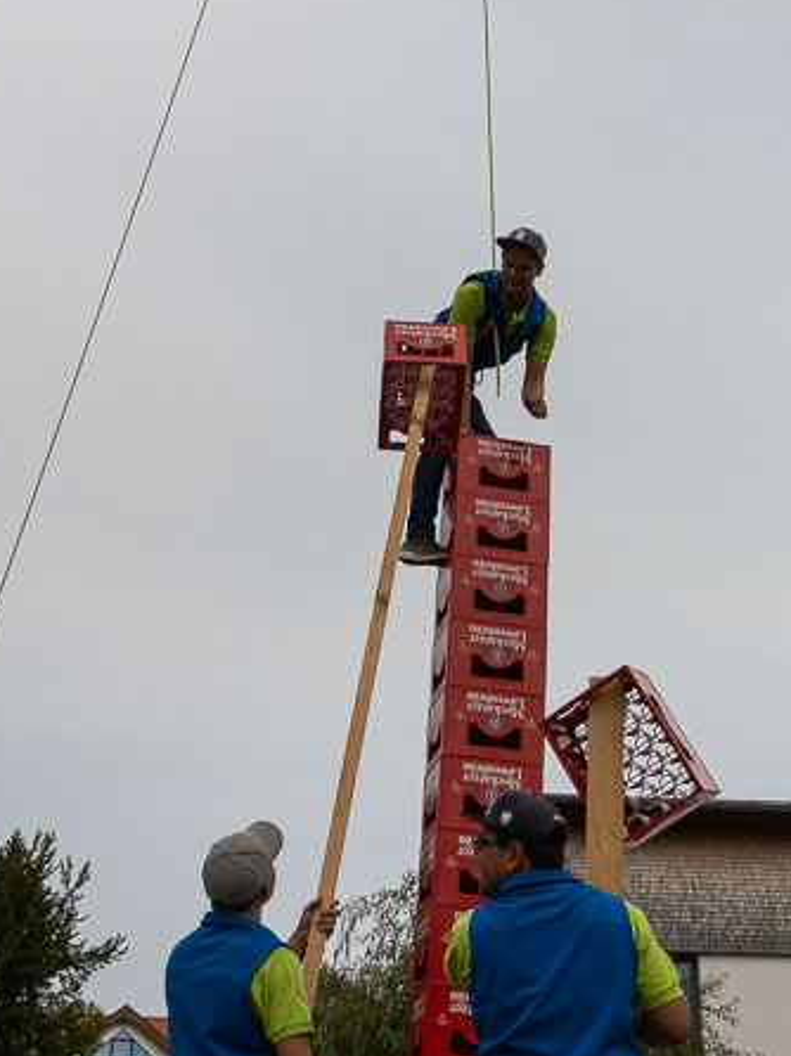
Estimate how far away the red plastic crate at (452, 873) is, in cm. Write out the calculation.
Edges: (452, 827), (452, 911)
Actual size ≈ 31.3 cm
Size in the image = 911 − 827 = 84 px
Focal length ≈ 1680 px
Distance from the camera = focal length × actual size / size in the image = 1680 × 31.3 / 84 = 626.0 cm
